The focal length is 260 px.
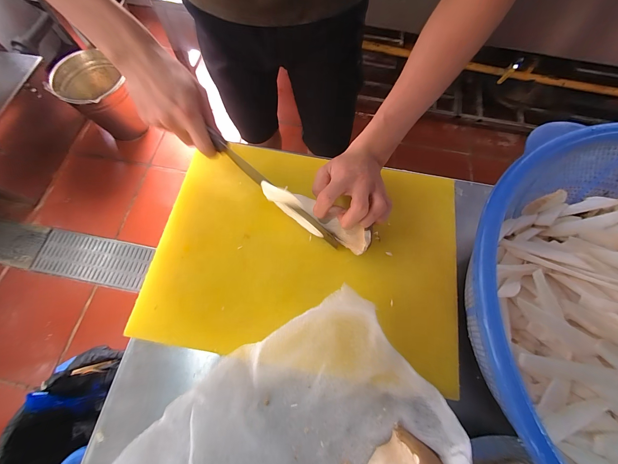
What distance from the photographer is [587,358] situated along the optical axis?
0.890 feet

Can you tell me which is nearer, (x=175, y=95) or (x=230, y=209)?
(x=175, y=95)

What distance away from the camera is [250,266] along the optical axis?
346mm

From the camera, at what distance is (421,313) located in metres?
0.333

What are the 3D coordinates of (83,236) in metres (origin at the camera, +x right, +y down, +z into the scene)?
(-1.074, 0.024, 1.256)

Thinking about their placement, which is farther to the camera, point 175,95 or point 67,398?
point 67,398

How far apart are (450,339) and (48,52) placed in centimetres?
246.5

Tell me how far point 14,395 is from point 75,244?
665mm

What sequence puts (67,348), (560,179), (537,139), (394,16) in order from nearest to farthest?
(537,139) < (560,179) < (394,16) < (67,348)

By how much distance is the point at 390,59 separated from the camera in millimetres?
1729

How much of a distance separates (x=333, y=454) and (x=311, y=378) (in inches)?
3.32

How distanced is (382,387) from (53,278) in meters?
1.587

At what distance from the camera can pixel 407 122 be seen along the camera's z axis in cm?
35.4

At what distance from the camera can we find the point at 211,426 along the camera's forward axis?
27.4 cm

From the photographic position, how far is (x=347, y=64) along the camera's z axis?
0.544m

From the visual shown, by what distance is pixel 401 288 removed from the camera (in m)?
0.343

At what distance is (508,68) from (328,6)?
39.03 inches

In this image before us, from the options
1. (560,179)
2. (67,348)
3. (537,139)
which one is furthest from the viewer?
(67,348)

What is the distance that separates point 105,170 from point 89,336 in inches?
32.34

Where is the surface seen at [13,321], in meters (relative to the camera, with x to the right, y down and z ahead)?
(-1.278, 0.387, 1.140)

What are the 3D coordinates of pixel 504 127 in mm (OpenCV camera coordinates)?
(1155, -613, 1558)

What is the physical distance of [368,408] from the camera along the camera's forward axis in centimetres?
31.0

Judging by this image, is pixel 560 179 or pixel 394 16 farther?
pixel 394 16
